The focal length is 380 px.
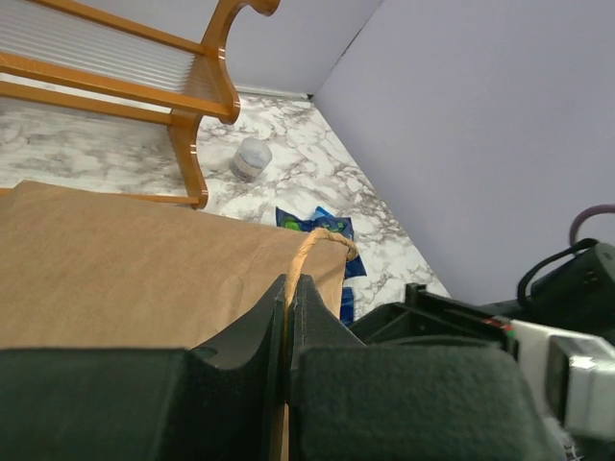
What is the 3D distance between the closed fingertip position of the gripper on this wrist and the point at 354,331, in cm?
15.4

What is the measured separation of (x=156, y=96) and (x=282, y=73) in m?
0.543

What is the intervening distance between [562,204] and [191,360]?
85.0 cm

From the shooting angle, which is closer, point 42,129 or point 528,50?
point 42,129

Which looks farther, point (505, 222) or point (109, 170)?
point (505, 222)

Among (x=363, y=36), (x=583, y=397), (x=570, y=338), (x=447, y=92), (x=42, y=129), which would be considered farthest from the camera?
(x=363, y=36)

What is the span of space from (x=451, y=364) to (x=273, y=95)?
0.948 metres

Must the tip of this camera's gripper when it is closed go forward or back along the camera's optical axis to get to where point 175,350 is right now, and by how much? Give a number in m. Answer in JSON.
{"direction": "back", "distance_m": 0.116}

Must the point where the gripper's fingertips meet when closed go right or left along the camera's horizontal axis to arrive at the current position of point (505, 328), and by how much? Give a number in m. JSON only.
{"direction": "right", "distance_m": 0.130}

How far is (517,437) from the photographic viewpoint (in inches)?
1.12

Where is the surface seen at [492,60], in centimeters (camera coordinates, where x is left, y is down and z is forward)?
(-36.6, -35.5, 75.3)

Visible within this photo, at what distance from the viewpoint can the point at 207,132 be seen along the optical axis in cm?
68.9

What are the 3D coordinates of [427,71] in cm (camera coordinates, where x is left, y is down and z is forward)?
(-26.1, -36.9, 84.0)

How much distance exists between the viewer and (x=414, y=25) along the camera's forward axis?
0.839 meters

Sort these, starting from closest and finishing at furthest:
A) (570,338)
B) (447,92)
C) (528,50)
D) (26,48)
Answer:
1. (570,338)
2. (26,48)
3. (528,50)
4. (447,92)

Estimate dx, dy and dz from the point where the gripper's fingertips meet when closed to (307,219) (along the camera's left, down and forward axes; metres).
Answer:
(0.001, -0.049, 0.563)

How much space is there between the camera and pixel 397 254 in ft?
2.719

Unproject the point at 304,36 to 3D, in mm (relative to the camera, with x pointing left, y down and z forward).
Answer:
(16, -443, 831)

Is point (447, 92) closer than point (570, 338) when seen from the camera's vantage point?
No

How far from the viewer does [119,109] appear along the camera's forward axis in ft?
1.814

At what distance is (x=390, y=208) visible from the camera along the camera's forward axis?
37.28 inches

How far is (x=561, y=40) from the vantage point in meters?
0.676

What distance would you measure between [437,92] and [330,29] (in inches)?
11.29

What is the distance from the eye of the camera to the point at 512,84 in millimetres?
738

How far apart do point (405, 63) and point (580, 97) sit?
363 millimetres

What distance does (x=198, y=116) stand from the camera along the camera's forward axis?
0.552 metres

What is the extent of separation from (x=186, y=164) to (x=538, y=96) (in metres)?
0.661
